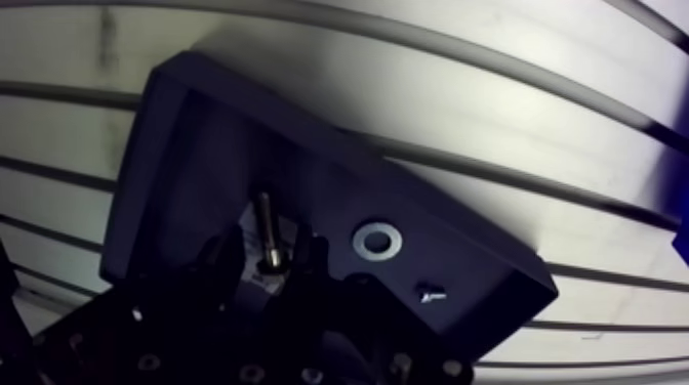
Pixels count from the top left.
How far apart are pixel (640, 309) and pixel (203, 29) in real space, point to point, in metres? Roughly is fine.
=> 0.34 metres
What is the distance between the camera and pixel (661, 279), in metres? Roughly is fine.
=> 0.21 metres
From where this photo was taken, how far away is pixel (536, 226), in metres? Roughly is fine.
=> 0.19 metres
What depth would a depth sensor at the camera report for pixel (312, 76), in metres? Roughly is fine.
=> 0.15 metres
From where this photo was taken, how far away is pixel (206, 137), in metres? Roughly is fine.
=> 0.16 metres
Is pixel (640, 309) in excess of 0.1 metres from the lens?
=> yes
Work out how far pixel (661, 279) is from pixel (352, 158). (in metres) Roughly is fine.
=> 0.25 metres
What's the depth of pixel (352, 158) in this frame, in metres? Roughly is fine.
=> 0.15 metres
